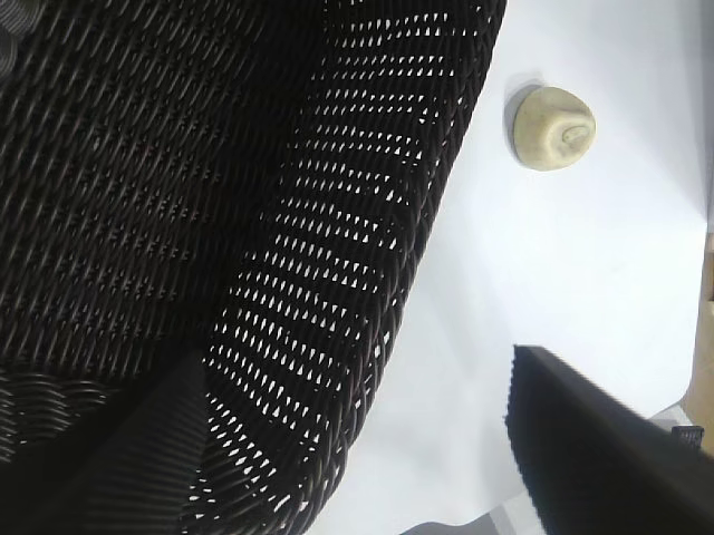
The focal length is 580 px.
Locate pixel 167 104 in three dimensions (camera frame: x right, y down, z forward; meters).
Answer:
(-0.095, -0.072, 0.279)

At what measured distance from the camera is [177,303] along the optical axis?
11.60 inches

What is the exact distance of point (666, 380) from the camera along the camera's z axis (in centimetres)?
67.2

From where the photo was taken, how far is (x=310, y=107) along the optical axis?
0.323 meters

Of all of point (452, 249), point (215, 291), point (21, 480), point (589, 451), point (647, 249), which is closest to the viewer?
point (21, 480)

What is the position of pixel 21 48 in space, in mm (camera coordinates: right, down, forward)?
(-142, -85, 240)

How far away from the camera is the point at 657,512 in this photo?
2.91 inches

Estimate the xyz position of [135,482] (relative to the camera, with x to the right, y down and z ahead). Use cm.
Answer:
(-3.2, 3.2, 8.2)

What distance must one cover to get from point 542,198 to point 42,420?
0.404 m

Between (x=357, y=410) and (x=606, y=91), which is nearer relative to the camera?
(x=357, y=410)

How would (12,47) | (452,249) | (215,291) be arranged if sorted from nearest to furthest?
(12,47) → (215,291) → (452,249)

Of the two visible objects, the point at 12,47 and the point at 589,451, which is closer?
the point at 589,451

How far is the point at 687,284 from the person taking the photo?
0.666m

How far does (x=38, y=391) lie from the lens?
24.4 centimetres

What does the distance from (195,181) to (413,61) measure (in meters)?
0.128

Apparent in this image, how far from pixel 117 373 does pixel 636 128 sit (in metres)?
0.491

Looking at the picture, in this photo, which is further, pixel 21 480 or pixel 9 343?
pixel 9 343

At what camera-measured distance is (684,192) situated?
62.4 centimetres

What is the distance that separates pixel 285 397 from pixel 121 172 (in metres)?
0.129

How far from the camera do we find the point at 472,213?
44.9 centimetres

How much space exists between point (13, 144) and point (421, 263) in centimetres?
26.6

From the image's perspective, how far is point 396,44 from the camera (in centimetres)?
31.3

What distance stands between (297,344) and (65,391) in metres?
0.102
